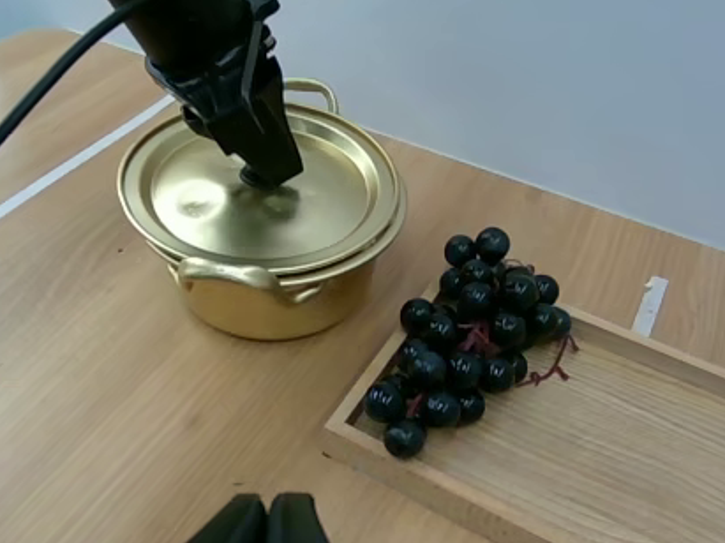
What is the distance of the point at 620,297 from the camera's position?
47.9 cm

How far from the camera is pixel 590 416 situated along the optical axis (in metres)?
0.388

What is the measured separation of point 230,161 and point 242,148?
0.066m

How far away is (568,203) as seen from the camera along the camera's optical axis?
55.8cm

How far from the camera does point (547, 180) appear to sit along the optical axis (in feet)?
1.858

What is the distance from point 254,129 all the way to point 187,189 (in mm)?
77

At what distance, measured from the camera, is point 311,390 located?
403 mm

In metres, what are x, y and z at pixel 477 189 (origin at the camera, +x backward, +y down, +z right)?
(-0.565, -0.065, 0.092)

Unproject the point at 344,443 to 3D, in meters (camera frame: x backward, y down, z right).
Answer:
(-0.355, 0.091, -0.009)

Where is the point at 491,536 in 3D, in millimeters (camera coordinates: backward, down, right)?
(-334, 133, 65)

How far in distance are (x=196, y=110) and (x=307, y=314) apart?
132mm

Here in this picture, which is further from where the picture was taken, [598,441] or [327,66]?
[327,66]

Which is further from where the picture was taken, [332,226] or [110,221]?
[110,221]

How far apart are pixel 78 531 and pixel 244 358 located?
0.137 metres

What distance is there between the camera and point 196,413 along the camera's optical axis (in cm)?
38.6

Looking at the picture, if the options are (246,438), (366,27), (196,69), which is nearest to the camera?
(196,69)

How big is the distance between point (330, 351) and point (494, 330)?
0.343 ft

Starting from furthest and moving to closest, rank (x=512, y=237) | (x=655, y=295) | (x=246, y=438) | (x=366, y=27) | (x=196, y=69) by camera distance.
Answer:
(x=366, y=27), (x=512, y=237), (x=655, y=295), (x=246, y=438), (x=196, y=69)

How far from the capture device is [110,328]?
0.431 metres

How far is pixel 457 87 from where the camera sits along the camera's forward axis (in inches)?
21.98

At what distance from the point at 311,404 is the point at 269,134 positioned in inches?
6.05

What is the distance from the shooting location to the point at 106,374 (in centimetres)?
40.4

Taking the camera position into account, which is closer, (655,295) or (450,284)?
(450,284)
